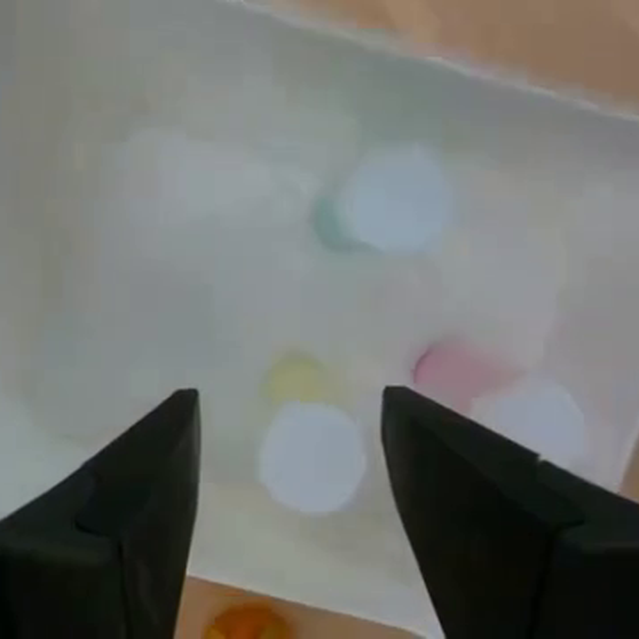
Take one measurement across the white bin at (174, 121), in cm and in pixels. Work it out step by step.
Physical size ≈ 19.7 cm
Opposite edges: (294, 598), (388, 49)
Size in pixels = √((388 − 294)² + (598 − 49)²) = 557 px
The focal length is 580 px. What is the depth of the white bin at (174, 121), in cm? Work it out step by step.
Depth = focal length × physical size ÷ size in pixels = 580 × 19.7 ÷ 557 = 20.5 cm
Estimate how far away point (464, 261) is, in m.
0.194
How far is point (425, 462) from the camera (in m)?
0.087
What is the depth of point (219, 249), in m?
0.194
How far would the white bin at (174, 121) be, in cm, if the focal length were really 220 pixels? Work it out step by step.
Depth = focal length × physical size ÷ size in pixels = 220 × 19.7 ÷ 557 = 7.8 cm
